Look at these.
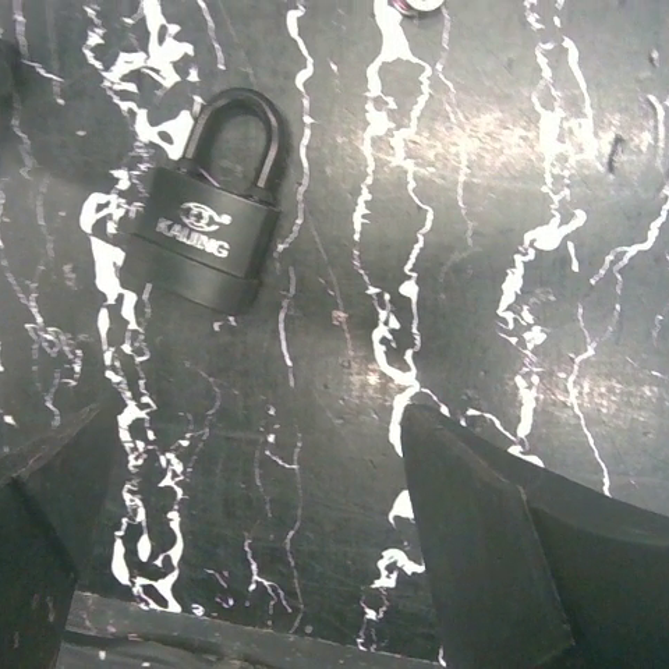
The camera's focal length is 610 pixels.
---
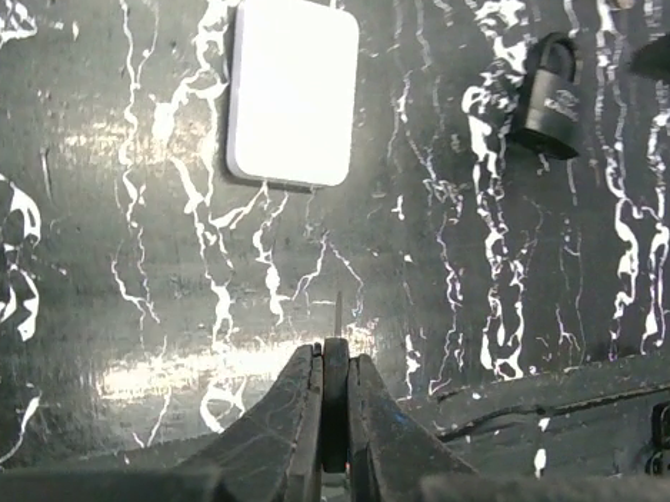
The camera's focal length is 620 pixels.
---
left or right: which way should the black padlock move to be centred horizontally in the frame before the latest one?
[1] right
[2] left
[1]
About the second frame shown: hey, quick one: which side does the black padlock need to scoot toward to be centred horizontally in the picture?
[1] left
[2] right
[1]
